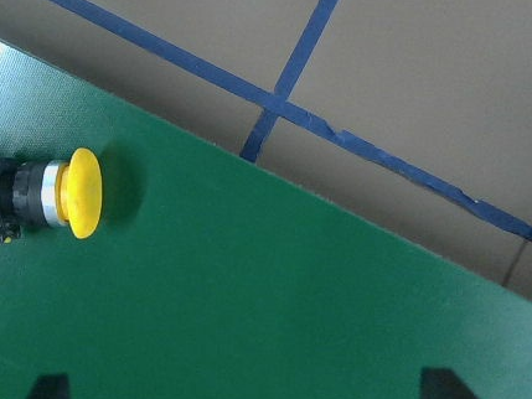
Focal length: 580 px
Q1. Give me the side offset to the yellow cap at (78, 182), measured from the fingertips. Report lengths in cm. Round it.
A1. left 6 centimeters

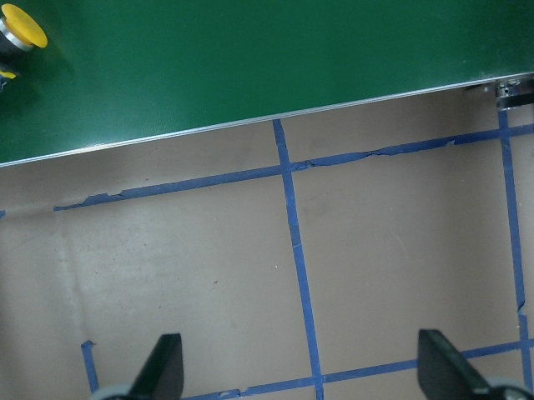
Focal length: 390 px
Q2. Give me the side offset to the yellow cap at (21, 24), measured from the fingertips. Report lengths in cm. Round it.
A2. left 21 centimeters

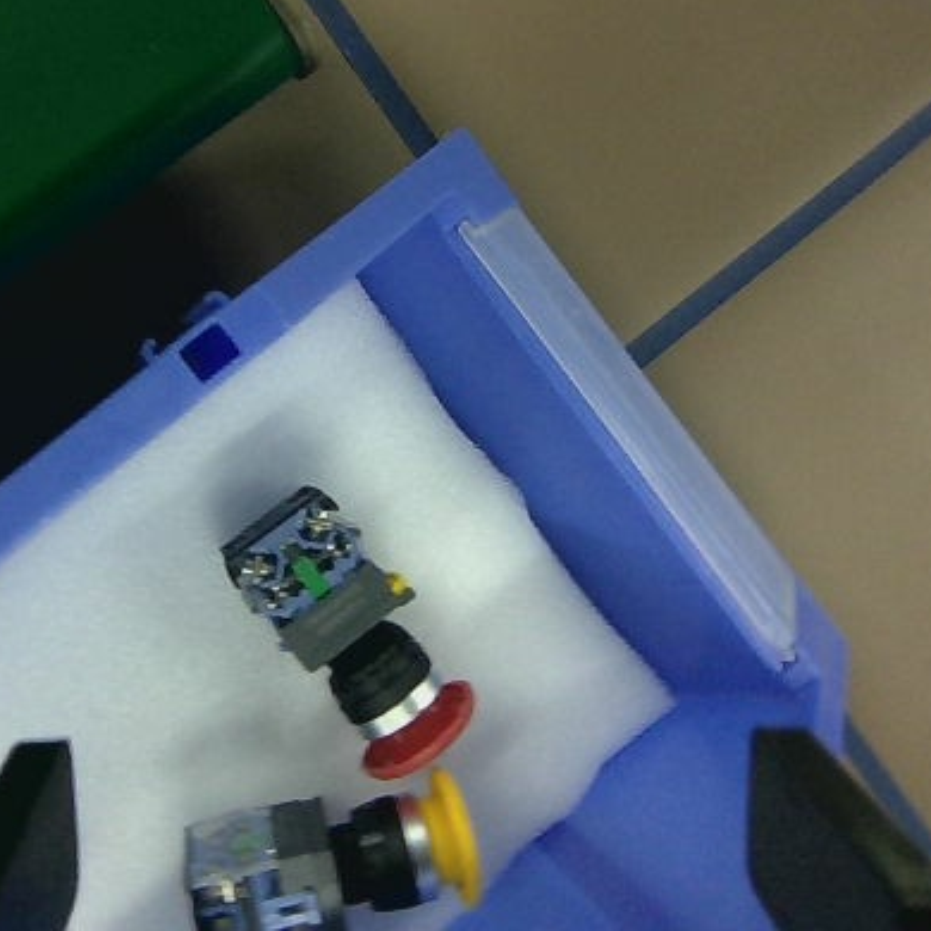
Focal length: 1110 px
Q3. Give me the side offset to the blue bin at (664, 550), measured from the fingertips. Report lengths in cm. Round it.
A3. right 9 centimeters

